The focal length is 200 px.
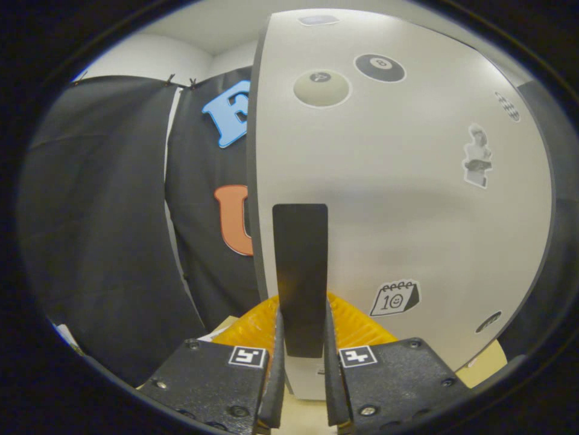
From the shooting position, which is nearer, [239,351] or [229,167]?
[239,351]

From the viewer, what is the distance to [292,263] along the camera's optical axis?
0.12m

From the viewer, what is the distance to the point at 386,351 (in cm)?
5.7

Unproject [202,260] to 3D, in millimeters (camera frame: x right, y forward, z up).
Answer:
(-422, 868, -229)

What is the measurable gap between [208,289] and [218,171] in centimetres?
65.6

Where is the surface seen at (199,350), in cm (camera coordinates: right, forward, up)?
(-4.1, 6.1, -6.6)

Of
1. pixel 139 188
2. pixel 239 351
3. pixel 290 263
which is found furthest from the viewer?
pixel 139 188

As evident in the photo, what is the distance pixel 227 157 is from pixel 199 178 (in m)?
0.17

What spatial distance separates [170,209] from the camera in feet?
2.88

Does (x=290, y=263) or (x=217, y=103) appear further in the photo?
(x=217, y=103)

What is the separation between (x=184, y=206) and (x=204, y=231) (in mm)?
178

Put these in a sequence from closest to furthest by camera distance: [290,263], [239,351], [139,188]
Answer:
[239,351], [290,263], [139,188]

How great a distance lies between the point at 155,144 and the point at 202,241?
591 millimetres

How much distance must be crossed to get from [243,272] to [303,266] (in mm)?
793

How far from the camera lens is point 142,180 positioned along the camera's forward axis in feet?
2.21

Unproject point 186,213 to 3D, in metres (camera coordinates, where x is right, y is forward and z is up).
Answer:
(-0.493, 0.860, 0.026)

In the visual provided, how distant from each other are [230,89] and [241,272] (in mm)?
1037

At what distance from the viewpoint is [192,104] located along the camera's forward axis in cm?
82.9

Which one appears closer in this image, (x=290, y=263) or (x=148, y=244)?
(x=290, y=263)

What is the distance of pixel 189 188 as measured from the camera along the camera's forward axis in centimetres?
84.7

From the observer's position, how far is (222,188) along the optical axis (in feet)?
2.70

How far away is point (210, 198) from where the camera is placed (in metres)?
0.84

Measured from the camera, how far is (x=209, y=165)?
2.729 ft
